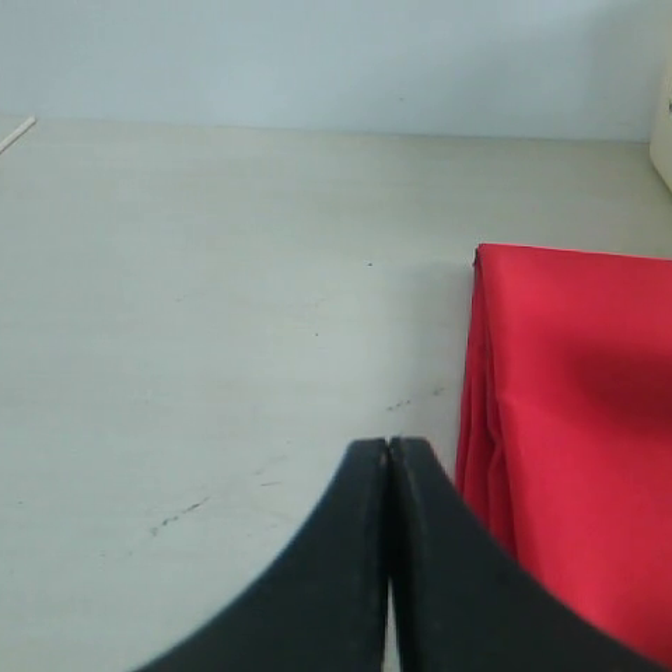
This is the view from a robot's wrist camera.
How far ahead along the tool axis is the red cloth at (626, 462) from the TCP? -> About 174 millimetres
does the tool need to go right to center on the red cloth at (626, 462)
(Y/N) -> Y
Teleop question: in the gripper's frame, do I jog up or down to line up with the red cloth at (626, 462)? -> Down
